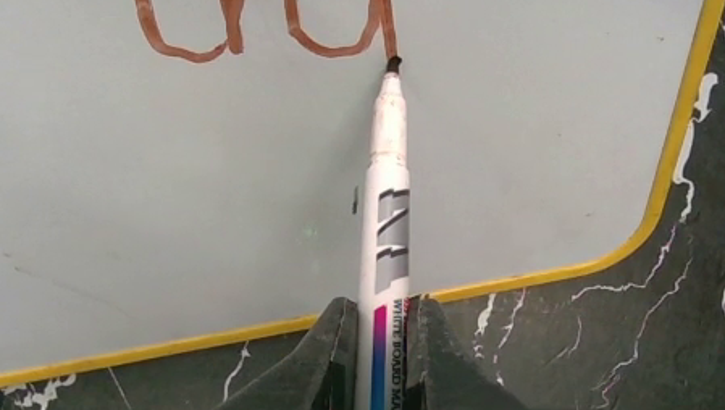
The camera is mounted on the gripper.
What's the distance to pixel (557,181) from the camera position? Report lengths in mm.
approx. 204 mm

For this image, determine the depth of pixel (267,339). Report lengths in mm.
approx. 270 mm

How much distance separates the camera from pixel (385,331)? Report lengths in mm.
approx. 130 mm

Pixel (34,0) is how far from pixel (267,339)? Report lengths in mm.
approx. 157 mm

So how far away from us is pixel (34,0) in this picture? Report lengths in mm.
approx. 148 mm

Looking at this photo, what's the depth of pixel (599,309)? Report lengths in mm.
approx. 278 mm

